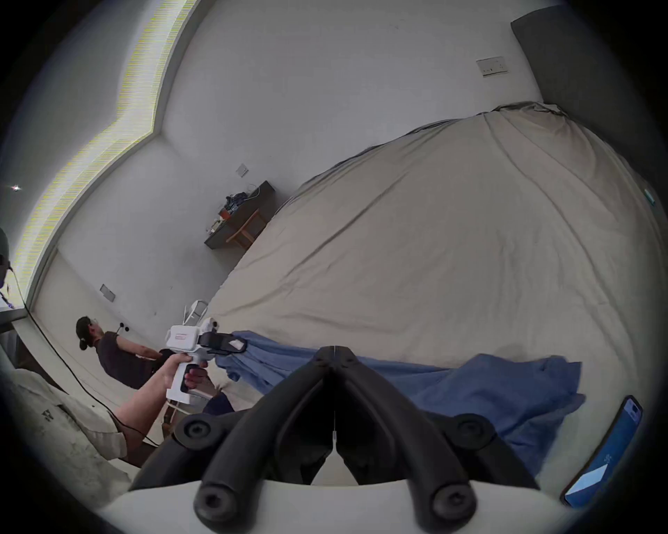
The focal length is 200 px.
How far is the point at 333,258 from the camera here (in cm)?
55.8

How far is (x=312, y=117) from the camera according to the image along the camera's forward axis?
3.655 feet

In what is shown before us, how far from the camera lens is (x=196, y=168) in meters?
1.845

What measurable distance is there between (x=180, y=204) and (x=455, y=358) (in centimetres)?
269.9

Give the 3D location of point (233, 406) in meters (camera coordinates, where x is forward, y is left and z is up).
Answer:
(0.375, 0.250, -0.350)

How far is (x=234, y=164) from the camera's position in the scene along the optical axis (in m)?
1.686

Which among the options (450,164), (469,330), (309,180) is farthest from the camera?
(309,180)

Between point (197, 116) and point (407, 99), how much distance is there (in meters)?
1.888

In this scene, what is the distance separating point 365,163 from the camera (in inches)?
39.50

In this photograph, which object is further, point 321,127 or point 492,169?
point 321,127

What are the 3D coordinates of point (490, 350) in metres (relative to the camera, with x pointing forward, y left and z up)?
(0.193, -0.208, -0.110)

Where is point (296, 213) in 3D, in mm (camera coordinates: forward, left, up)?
(1105, 215, 314)

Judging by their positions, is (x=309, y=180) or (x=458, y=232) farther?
(x=309, y=180)

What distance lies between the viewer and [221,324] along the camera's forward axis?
74.8 cm

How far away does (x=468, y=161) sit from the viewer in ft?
1.543

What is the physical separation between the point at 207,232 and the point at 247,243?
2.894 ft

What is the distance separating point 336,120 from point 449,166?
37.04 inches

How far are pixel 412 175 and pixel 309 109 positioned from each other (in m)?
0.985

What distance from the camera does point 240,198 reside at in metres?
1.913

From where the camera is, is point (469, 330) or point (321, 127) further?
point (321, 127)

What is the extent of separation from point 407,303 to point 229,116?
76.56 inches

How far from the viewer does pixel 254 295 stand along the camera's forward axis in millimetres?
713

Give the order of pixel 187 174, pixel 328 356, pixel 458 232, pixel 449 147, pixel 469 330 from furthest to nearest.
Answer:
pixel 187 174 > pixel 449 147 > pixel 458 232 > pixel 469 330 > pixel 328 356
